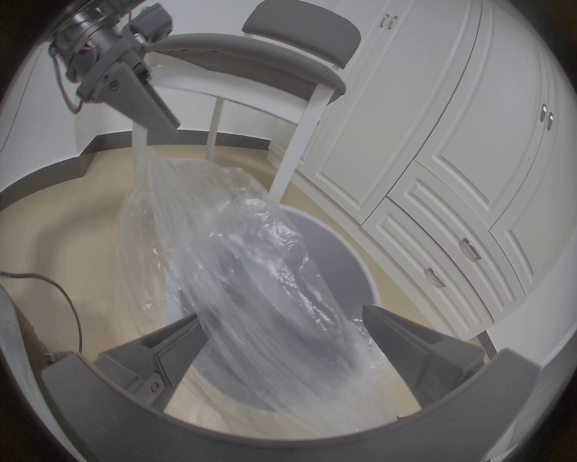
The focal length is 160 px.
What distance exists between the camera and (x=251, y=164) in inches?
35.38

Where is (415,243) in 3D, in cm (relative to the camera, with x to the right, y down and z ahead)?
(51.8, 4.8, 52.5)

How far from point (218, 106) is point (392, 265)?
977 millimetres

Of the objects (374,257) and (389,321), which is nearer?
(389,321)

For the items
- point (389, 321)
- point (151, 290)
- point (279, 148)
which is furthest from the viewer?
point (279, 148)

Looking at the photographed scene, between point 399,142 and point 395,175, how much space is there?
13.7 centimetres

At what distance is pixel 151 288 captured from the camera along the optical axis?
0.255 metres

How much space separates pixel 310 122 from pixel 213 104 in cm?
96.7

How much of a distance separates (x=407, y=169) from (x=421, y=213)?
0.575ft

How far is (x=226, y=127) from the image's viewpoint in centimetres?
90.1

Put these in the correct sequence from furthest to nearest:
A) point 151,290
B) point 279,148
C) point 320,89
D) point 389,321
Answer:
point 279,148
point 151,290
point 320,89
point 389,321

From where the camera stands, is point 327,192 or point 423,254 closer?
point 423,254

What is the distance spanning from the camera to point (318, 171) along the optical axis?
0.780 metres

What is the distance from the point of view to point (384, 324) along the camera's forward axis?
0.215 ft

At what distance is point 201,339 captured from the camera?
2.68 inches

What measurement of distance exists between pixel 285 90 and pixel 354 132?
1.857ft

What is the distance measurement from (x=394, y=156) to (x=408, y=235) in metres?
0.322

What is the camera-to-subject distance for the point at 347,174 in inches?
26.62

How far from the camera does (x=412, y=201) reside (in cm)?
50.1

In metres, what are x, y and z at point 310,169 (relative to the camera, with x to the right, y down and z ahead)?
(0.123, -0.337, 0.810)

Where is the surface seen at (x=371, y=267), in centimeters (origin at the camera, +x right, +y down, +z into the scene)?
(37.3, 16.0, 63.4)

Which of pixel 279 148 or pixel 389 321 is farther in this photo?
pixel 279 148

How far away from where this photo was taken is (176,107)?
24.45 inches
